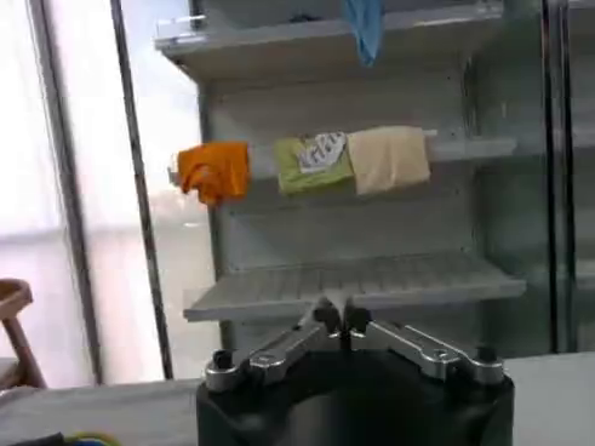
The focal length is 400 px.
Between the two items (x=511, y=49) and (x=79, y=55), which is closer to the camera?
(x=511, y=49)

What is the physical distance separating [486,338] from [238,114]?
45.83 inches

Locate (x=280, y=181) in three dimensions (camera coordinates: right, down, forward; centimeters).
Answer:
(-4.0, -10.5, 102.7)

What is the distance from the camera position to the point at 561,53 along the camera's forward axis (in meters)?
0.83

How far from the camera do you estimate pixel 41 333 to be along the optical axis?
1.89m

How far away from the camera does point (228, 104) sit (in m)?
1.44

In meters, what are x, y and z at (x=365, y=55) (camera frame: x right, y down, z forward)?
(0.172, -0.421, 1.003)

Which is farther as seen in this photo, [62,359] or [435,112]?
[62,359]

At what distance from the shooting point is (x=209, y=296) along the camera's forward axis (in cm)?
118.9

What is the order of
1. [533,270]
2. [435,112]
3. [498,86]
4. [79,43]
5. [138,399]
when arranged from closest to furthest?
[138,399] < [533,270] < [498,86] < [435,112] < [79,43]

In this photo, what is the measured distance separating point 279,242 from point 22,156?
4.044 feet

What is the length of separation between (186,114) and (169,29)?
31.2cm

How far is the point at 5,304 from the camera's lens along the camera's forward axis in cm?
144.2

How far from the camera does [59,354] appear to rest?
1884mm

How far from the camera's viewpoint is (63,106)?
5.783 ft

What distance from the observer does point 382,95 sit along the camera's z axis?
1368 mm

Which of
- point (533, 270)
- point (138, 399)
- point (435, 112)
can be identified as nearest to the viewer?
point (138, 399)

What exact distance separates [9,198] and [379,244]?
5.310ft

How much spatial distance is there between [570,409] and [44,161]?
6.630 ft

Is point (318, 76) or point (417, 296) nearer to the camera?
point (417, 296)

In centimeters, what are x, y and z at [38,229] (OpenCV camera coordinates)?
(-112.9, 3.0, 184.4)

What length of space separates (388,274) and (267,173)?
46.6 cm

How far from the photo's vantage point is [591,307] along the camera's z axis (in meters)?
1.25
